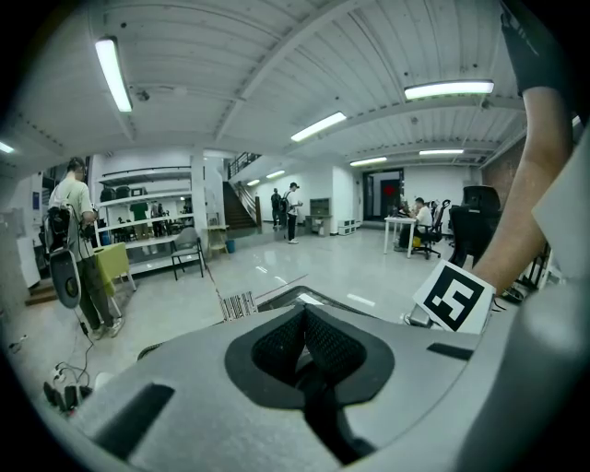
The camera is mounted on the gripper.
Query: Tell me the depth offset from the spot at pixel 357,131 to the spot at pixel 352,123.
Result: -0.52 meters
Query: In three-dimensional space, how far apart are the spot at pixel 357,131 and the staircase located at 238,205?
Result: 4.53 meters
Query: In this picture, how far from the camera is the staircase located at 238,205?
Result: 4.97 meters
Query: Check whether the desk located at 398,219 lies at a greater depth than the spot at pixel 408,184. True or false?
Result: false
